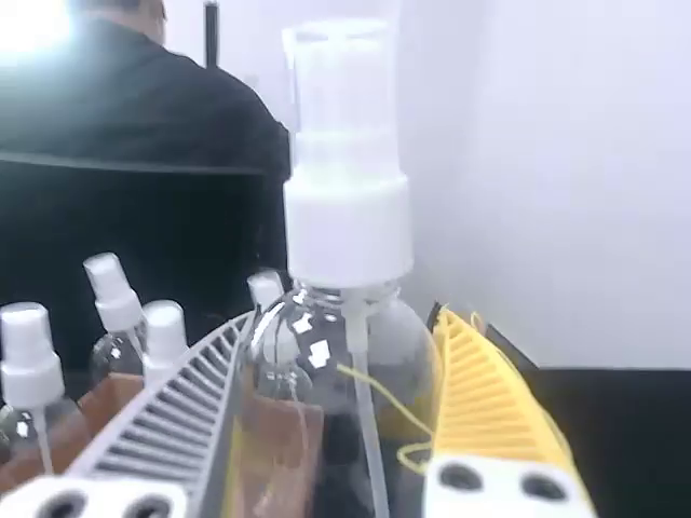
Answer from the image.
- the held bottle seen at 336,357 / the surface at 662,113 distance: 37.0 in
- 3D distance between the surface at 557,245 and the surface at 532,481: 44.0 in
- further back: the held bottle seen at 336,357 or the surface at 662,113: The surface at 662,113
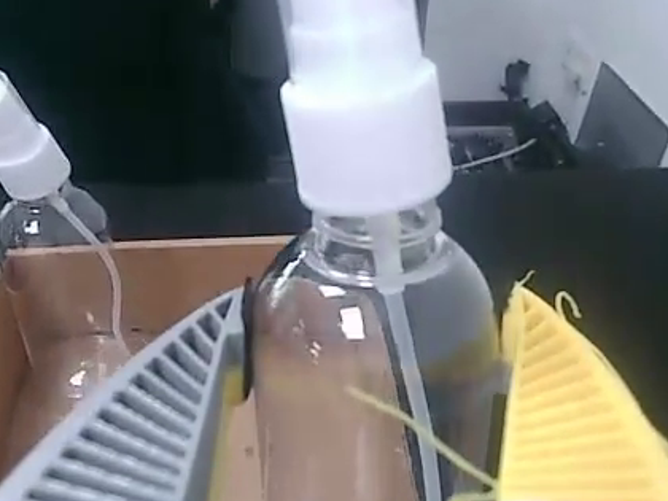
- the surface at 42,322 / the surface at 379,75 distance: 10.3 in
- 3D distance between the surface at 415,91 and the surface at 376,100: 0.3 in
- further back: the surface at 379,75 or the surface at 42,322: The surface at 42,322
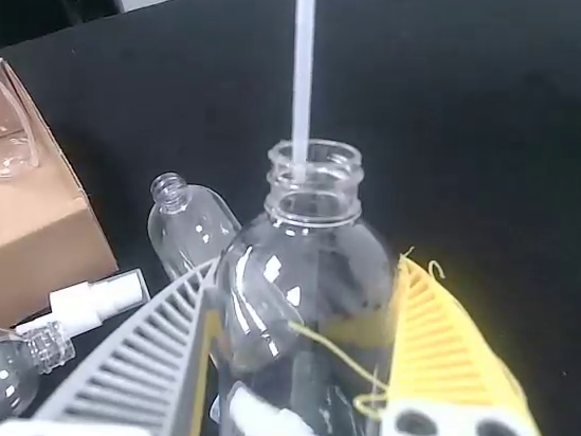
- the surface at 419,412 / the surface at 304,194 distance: 1.9 in
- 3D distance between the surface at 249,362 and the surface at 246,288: 0.7 in
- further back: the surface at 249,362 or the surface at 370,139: The surface at 370,139
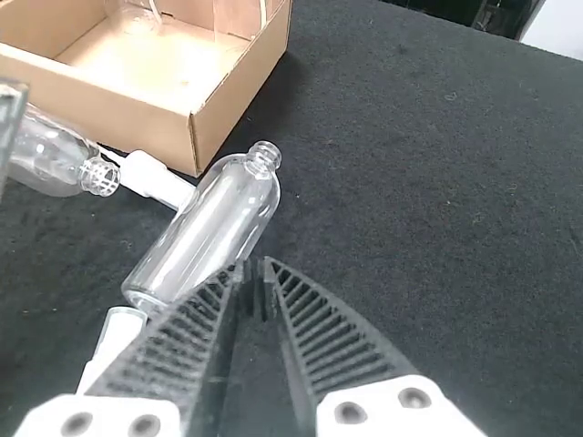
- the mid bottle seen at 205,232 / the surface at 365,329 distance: 5.6 in
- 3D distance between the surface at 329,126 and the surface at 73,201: 7.8 in
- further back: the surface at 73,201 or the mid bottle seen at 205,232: The surface at 73,201
